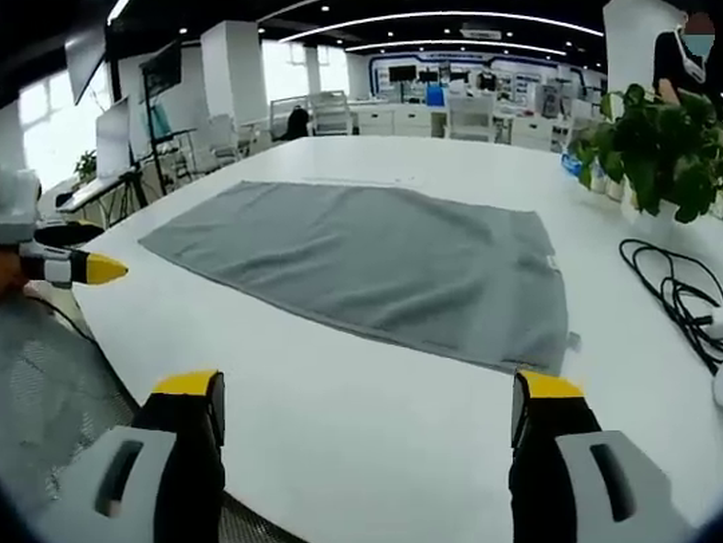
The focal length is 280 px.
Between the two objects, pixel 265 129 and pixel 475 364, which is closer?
pixel 475 364

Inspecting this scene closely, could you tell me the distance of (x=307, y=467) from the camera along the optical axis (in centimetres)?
15.6

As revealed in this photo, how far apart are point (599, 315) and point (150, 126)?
7.596 ft

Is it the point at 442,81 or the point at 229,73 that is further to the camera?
the point at 442,81

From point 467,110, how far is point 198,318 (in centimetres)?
278.9

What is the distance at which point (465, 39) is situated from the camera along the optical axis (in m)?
4.815

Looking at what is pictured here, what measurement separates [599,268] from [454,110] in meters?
2.601

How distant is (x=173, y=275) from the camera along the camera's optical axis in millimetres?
353

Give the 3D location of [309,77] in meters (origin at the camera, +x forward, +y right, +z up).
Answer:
(5.604, -1.255, 4.671)

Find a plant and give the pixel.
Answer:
[662, 145]

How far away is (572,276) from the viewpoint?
11.20 inches

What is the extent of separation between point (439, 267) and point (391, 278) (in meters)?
0.060

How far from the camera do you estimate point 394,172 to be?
2.113ft

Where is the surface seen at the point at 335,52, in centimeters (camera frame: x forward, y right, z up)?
(566.2, -66.9, 556.8)

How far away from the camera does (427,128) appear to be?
2457 millimetres

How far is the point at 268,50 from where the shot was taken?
14.422ft

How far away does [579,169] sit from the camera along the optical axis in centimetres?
59.1

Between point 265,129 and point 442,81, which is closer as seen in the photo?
point 265,129
